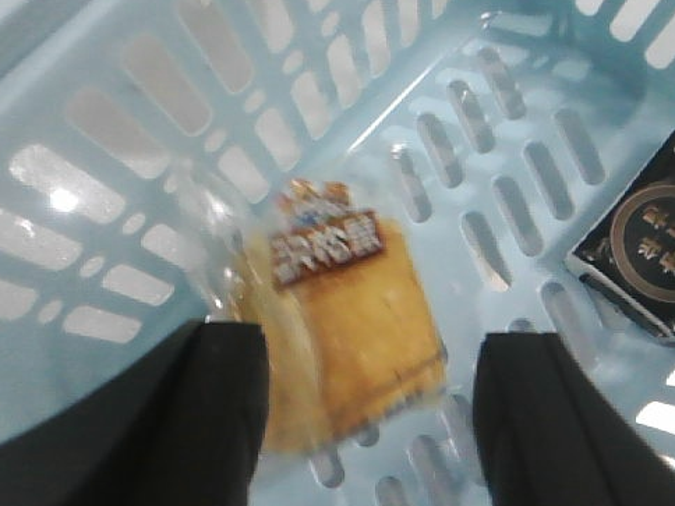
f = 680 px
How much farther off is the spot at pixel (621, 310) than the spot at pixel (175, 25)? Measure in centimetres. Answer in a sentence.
Taking the spot at pixel (175, 25) as the reference, the spot at pixel (621, 310) is farther away by 10.4 cm.

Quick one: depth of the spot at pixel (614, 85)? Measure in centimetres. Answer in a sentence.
Measured from the camera, the spot at pixel (614, 85) is 30.9 cm away.

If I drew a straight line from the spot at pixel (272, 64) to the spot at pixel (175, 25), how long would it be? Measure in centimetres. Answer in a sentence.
The segment joining the spot at pixel (272, 64) and the spot at pixel (175, 25) has a length of 5.9 cm.

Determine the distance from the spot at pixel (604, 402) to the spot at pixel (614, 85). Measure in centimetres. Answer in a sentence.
A string stretched from the spot at pixel (604, 402) to the spot at pixel (614, 85) would measure 25.5 cm.

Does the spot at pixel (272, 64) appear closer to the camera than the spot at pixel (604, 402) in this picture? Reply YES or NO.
NO

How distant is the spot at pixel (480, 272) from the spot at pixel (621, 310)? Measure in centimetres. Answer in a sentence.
The direct distance between the spot at pixel (621, 310) and the spot at pixel (480, 272) works out to 6.1 cm.

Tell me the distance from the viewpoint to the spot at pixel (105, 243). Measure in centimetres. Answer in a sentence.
The scene depth at the spot at pixel (105, 243) is 23.4 cm.

